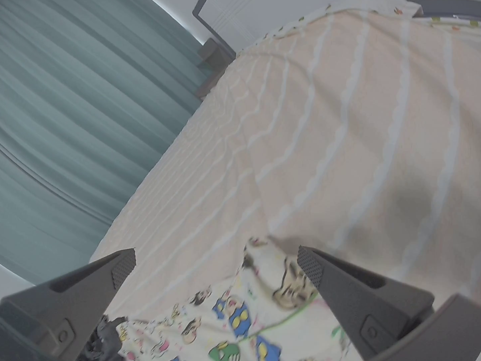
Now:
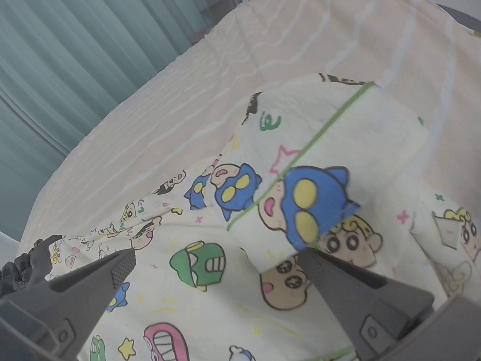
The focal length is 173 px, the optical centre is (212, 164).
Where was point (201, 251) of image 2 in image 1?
[226, 349]
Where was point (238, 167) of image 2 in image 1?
[242, 302]
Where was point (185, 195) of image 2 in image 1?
[213, 308]
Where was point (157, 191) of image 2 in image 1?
[194, 300]
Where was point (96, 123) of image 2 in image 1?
[130, 192]
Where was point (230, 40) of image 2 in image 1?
[229, 115]
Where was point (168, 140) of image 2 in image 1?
[195, 244]
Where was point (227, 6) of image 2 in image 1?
[221, 56]
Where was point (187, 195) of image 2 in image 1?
[214, 309]
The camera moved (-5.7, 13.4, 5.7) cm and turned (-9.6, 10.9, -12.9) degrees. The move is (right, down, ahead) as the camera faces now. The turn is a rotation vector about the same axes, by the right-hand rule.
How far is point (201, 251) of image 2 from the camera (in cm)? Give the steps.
Same point in image 1: (226, 349)
Lens distortion: too large to triangulate
Depth by eye: about 13.5 cm
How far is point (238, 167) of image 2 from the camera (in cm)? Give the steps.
Same point in image 1: (242, 302)
Lens distortion: too large to triangulate
Depth by eye: about 14.2 cm
